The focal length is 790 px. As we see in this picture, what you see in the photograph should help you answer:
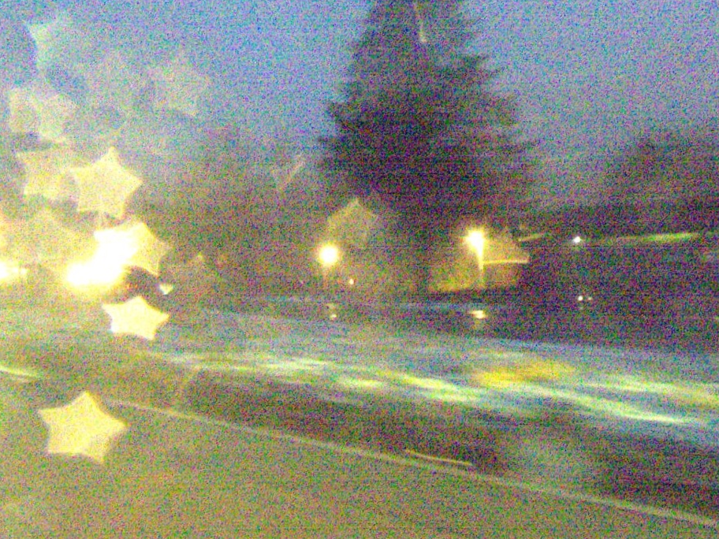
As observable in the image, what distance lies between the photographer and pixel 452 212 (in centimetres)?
4375

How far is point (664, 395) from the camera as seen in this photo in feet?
31.5

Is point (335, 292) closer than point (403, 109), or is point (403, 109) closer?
point (403, 109)

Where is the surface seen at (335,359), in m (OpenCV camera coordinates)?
(-0.39, 1.49, 13.54)

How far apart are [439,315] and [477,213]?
33.4 ft

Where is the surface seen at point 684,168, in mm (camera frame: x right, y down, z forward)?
(30401, -9185, 71112)

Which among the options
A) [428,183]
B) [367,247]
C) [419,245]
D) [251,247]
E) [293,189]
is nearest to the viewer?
[428,183]

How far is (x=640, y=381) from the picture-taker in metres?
10.5

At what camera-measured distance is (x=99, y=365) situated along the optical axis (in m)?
11.4

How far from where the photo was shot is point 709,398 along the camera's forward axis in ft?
29.2

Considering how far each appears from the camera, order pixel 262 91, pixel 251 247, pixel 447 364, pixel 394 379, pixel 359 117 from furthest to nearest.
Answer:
pixel 251 247
pixel 359 117
pixel 447 364
pixel 394 379
pixel 262 91

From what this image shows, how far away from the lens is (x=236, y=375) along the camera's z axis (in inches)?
389

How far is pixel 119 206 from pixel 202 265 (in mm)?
25056

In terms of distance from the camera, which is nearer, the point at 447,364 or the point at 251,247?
the point at 447,364

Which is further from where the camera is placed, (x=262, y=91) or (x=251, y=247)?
(x=251, y=247)

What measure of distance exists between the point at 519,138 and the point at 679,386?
35.3 metres

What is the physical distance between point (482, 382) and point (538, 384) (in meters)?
0.80

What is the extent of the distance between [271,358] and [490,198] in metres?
28.0

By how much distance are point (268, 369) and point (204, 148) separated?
48.0 meters

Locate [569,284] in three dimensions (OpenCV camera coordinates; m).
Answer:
(10.51, 0.70, 38.58)

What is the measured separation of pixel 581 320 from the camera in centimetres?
2631

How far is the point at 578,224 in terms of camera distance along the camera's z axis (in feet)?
110

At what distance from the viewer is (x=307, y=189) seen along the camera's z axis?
192ft
